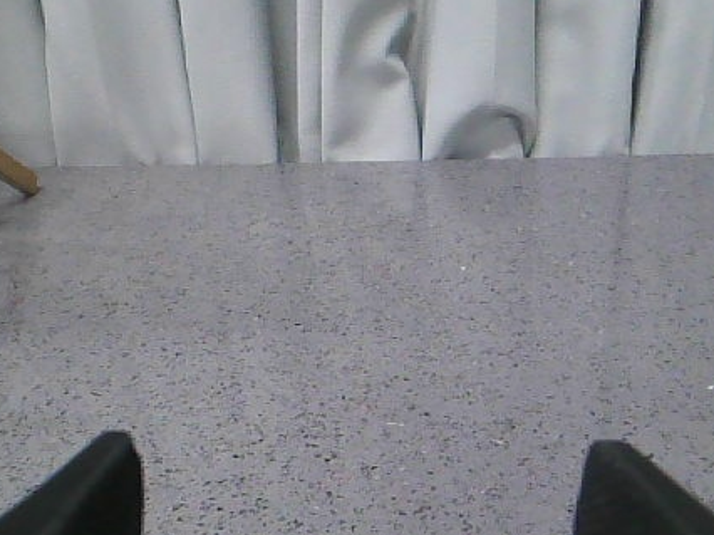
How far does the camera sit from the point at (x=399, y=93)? 28.3 inches
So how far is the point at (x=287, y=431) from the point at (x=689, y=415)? 7.8 inches
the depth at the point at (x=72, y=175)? 29.0 inches
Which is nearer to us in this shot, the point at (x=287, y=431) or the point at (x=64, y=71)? the point at (x=287, y=431)
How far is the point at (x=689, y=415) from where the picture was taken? 16.1 inches
